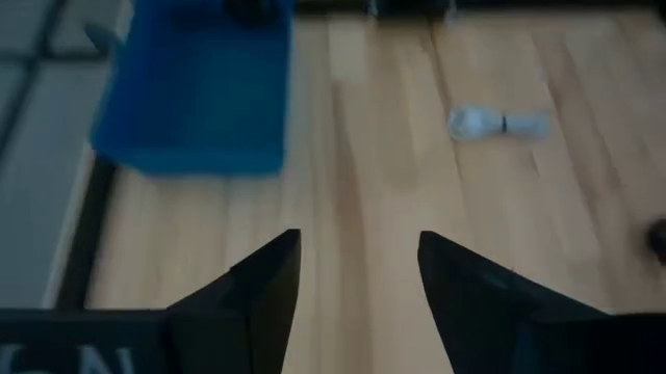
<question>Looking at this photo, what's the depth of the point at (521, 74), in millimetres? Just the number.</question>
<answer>439</answer>
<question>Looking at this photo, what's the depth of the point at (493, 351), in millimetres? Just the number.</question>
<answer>68</answer>
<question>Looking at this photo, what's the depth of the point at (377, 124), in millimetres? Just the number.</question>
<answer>405</answer>
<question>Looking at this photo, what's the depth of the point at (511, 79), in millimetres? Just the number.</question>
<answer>435</answer>
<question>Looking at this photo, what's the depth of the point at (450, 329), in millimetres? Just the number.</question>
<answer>85</answer>
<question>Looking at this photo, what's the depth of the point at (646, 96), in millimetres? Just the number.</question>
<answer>428</answer>
